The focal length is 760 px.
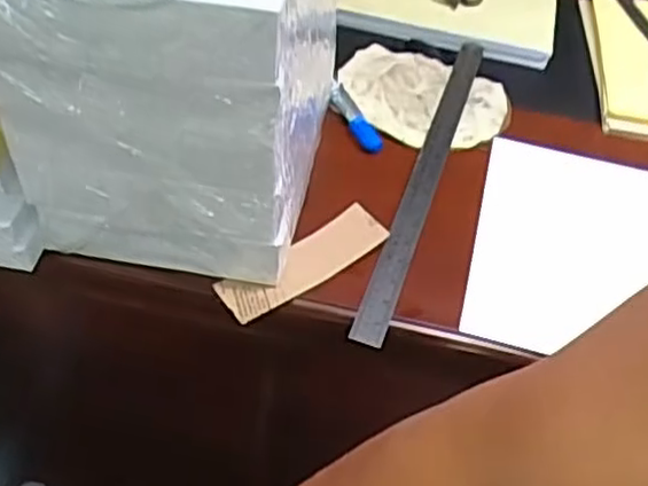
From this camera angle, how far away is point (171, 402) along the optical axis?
1123mm

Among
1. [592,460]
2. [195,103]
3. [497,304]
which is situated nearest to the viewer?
[592,460]

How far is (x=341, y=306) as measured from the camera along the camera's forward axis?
2.188 feet

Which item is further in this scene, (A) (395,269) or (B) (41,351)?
(B) (41,351)

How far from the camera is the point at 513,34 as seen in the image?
1100 millimetres

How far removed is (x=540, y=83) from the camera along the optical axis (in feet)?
3.580

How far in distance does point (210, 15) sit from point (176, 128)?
0.107 metres

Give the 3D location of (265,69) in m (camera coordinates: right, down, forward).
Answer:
(-0.038, -0.114, 0.497)

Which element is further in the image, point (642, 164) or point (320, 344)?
point (642, 164)

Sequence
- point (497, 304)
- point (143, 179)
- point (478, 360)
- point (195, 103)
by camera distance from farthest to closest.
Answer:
point (497, 304) → point (478, 360) → point (143, 179) → point (195, 103)

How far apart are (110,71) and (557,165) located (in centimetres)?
50.7

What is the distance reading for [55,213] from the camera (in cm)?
63.3

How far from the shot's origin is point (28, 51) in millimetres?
503

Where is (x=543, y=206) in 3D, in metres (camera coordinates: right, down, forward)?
(0.246, -0.041, 0.859)

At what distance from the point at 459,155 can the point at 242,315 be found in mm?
310

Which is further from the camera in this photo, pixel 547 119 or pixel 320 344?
pixel 547 119

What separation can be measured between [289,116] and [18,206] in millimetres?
243

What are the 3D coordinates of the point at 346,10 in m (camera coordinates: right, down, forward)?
(0.028, -0.280, 0.919)

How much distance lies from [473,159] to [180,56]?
41.3 centimetres

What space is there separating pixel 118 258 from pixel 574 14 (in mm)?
706

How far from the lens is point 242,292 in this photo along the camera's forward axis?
0.658m

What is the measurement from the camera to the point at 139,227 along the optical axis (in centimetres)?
63.4

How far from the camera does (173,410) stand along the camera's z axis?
1.138 meters
